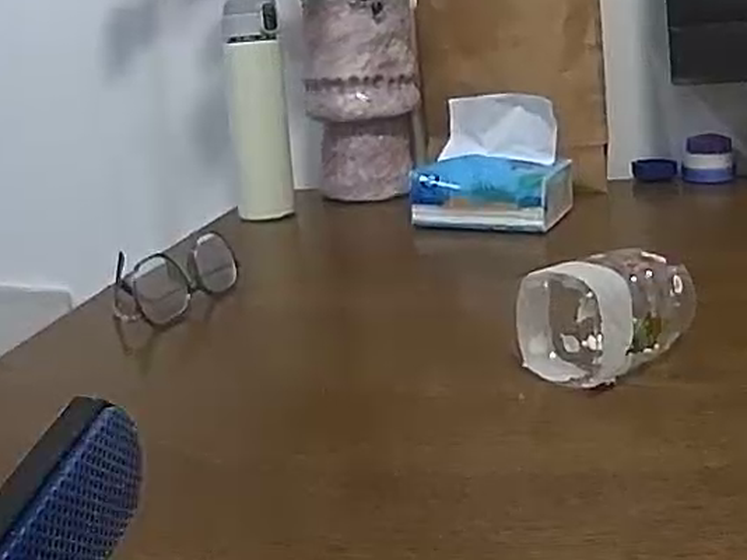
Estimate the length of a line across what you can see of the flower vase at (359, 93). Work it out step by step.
Real size ≈ 12.6 cm
Endpoints: (305, 95), (417, 92)
Size in the image = √((417 − 305)² + (95 − 92)²) = 112 px
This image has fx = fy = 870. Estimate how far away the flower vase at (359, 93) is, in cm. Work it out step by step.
Depth = focal length × real size / size in the image = 870 × 12.6 / 112 = 97.9 cm
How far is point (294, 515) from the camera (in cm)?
34.1
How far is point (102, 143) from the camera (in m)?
1.106
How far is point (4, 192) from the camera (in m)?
1.135
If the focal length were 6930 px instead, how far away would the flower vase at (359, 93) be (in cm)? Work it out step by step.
Depth = focal length × real size / size in the image = 6930 × 12.6 / 112 = 779.6 cm
